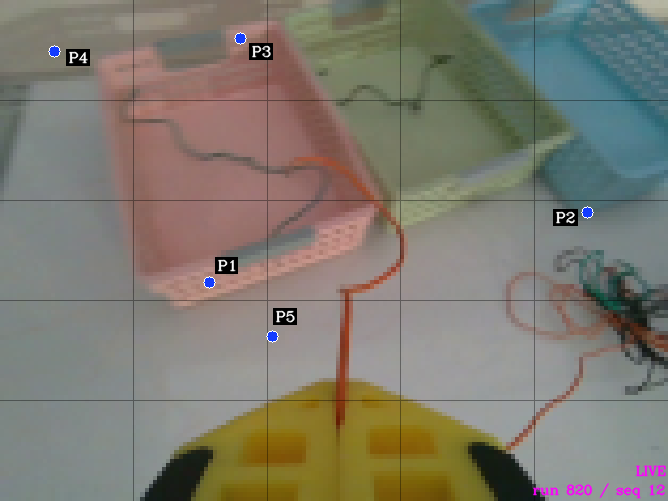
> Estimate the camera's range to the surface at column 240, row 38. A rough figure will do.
47 centimetres
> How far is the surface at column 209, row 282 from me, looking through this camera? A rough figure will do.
36 centimetres
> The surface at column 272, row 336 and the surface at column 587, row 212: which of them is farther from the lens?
the surface at column 587, row 212
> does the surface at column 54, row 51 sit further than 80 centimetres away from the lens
no
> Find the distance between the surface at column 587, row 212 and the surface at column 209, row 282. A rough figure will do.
40 centimetres
